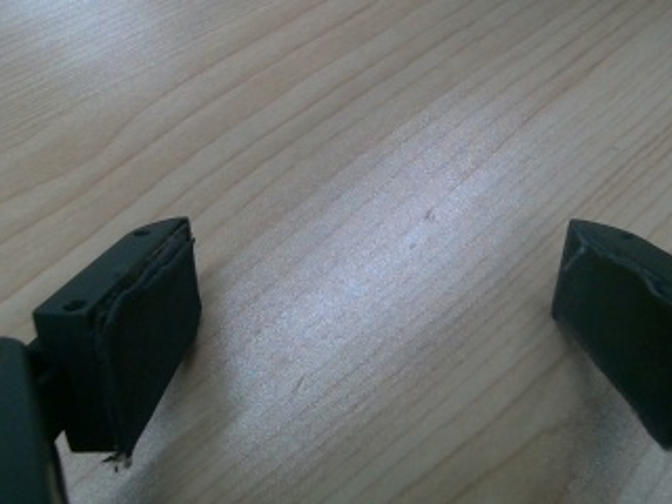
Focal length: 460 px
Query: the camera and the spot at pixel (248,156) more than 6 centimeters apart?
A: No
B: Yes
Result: B
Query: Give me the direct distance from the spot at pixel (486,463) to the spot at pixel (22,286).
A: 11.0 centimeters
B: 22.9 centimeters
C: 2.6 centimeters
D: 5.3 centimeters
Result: A
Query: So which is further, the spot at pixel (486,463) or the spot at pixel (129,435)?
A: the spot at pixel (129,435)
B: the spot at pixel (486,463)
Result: B
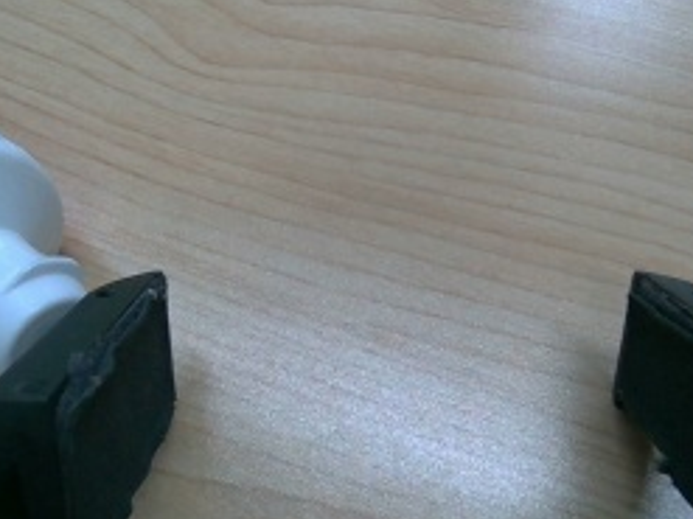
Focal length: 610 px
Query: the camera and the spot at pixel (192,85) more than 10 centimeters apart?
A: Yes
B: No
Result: A
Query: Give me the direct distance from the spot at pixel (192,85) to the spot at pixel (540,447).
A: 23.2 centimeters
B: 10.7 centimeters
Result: B
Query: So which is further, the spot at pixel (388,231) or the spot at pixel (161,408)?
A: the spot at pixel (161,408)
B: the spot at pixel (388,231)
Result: B
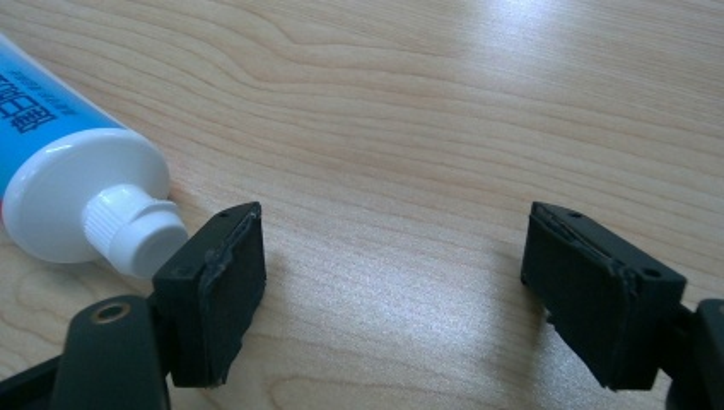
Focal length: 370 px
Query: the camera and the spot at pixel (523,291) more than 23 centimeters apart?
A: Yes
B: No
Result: B
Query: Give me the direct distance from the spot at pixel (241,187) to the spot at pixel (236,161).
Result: 1.1 centimeters
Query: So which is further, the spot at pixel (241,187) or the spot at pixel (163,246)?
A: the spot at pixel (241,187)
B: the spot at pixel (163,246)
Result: A
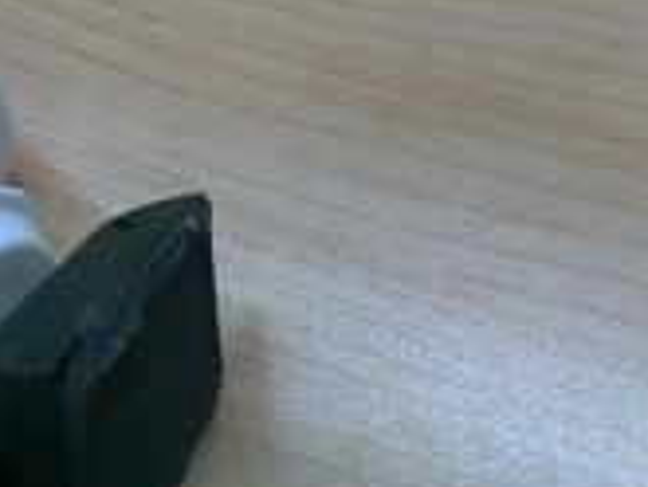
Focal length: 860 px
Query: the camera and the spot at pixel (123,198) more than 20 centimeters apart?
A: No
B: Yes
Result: A
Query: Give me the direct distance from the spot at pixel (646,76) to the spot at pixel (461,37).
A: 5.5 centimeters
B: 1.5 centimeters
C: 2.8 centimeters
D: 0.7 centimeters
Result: C
